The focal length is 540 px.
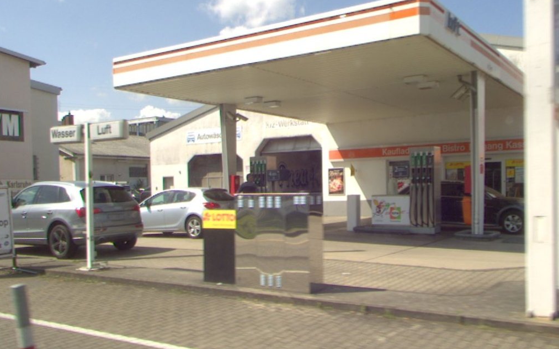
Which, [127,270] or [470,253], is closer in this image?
[127,270]

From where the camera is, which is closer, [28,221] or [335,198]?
[28,221]

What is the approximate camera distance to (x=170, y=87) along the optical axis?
1593 cm

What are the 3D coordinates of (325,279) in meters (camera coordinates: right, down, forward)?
(0.77, 1.66, 8.73)

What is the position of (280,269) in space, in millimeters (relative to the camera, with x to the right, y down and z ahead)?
(30, 1689, 9924)

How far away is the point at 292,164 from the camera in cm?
3115

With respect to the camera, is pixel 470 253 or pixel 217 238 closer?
pixel 217 238

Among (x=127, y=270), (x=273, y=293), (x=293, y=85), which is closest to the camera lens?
(x=273, y=293)

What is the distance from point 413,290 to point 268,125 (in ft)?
67.3

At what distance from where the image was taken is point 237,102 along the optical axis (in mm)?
18831

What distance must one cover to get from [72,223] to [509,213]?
11.6 meters

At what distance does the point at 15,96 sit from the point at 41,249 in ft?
47.4

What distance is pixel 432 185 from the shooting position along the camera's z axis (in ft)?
48.7

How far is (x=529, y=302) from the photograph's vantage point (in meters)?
5.96

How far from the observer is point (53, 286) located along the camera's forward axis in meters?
8.36

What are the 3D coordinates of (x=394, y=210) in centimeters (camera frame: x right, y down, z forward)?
(332, 100, 1547)

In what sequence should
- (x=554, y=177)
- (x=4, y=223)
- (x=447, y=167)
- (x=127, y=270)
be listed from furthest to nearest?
(x=447, y=167)
(x=4, y=223)
(x=127, y=270)
(x=554, y=177)

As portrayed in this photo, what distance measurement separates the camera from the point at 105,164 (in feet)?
177

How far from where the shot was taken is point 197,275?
8447mm

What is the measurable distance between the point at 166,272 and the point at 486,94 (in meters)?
12.9

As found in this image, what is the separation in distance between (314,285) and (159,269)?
10.6 feet

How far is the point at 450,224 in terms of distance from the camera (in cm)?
1616

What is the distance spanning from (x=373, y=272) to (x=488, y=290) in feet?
8.60
